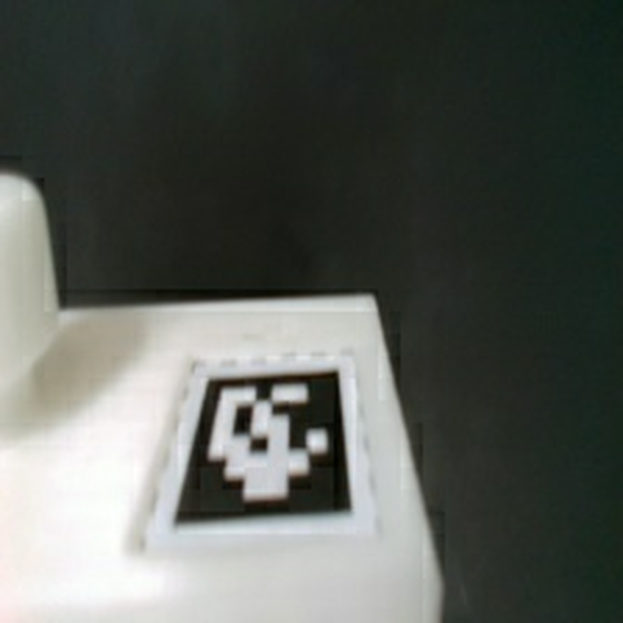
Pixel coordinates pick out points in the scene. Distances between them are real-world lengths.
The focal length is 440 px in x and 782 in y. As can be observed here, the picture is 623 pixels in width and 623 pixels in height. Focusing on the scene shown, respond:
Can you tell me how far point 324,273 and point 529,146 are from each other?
0.206 ft

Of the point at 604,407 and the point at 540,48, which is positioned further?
the point at 604,407

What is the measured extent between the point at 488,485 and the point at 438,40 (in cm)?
8.3

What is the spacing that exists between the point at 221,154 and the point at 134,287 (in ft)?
0.118

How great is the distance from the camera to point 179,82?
0.123 meters

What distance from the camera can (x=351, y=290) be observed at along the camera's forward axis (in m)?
0.135

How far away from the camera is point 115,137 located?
126 mm

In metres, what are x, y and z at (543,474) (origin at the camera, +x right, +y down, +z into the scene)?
(0.076, 0.031, 0.147)

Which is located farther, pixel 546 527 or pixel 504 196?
pixel 546 527

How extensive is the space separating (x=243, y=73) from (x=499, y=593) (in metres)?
0.130

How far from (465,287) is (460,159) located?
0.88 inches

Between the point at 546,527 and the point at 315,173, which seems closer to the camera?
the point at 315,173

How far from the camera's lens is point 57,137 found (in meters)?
0.126

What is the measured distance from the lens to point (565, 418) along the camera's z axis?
0.468ft

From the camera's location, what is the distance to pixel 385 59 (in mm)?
122

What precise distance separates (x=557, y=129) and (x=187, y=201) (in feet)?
0.352

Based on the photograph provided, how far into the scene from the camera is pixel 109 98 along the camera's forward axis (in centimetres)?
12.4

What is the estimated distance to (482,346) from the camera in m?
0.138

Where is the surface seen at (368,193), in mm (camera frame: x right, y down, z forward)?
(15, -19, 129)

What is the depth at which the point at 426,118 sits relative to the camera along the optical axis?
12.5 centimetres

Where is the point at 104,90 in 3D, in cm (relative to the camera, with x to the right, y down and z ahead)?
(-5.9, -3.4, 12.4)
